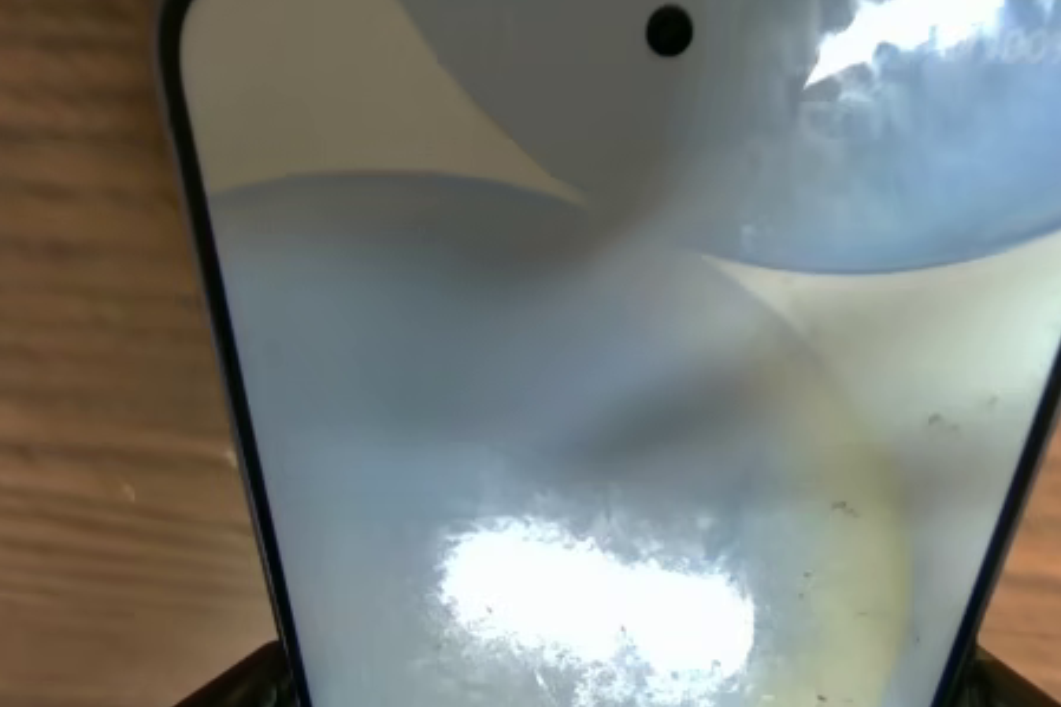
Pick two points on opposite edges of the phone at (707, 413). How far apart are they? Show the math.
Real size ≈ 7.3 cm
Endpoints: (232, 413), (1055, 413)
Size in pixels = 1055 - 232 = 823 px
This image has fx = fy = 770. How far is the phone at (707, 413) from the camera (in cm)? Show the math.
Depth = focal length × real size / size in pixels = 770 × 7.3 / 823 = 6.8 cm
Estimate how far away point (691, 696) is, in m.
0.08
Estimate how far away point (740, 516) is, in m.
0.07
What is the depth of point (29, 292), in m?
0.11
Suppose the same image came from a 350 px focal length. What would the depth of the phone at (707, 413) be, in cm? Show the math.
Depth = focal length × real size / size in pixels = 350 × 7.3 / 823 = 3.1 cm
